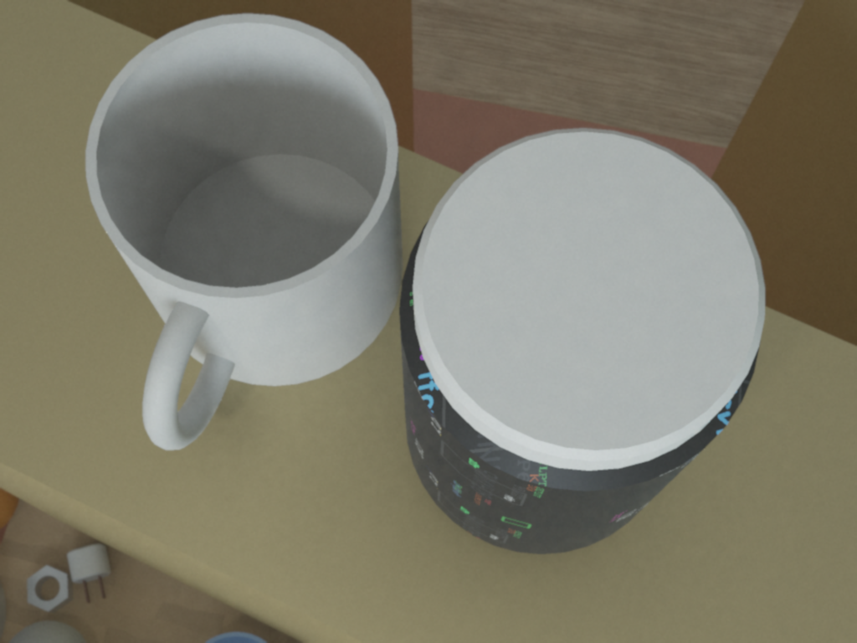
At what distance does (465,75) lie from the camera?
2.115 m

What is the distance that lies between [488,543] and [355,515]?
45 millimetres

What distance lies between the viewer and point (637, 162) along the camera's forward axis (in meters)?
0.301

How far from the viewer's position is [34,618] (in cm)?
101.8

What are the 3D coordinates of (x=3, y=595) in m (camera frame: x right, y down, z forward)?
(-0.345, 0.223, 1.017)

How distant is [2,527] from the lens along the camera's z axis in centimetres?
101.0

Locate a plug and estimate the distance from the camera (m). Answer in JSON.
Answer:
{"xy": [89, 566], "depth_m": 1.006}

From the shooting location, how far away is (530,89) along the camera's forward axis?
2.108m

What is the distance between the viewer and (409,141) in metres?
0.998

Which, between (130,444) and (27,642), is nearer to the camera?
(130,444)

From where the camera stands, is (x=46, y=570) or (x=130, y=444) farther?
(x=46, y=570)

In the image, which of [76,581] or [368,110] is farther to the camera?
[76,581]

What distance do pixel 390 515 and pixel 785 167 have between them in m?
0.363

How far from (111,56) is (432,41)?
1712 mm

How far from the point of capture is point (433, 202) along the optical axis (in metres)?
0.452

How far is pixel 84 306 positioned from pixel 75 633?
609 millimetres

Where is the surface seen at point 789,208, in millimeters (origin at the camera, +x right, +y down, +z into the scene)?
(197, -62, 684)

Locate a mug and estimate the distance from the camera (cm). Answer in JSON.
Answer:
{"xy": [247, 204], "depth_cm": 44.7}

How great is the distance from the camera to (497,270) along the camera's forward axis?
292 mm
